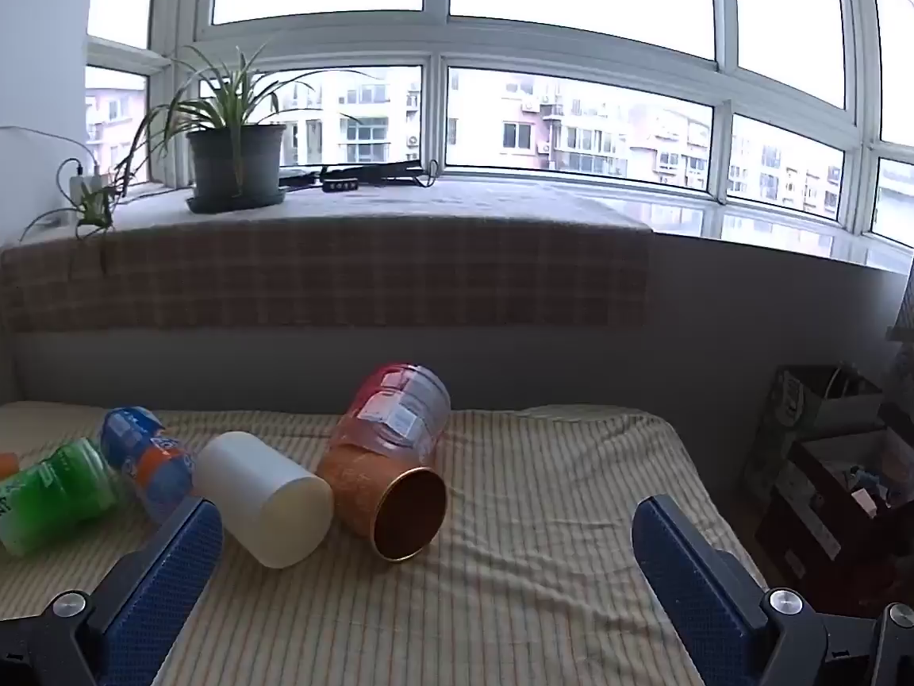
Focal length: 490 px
1. Report the longest visible dimension of the copper cup located at column 387, row 487.
101 mm.
2. Estimate, in the real 3D scene, the distance from the potted plant located at column 232, row 153 to the white cup located at column 272, row 504.
493 mm.
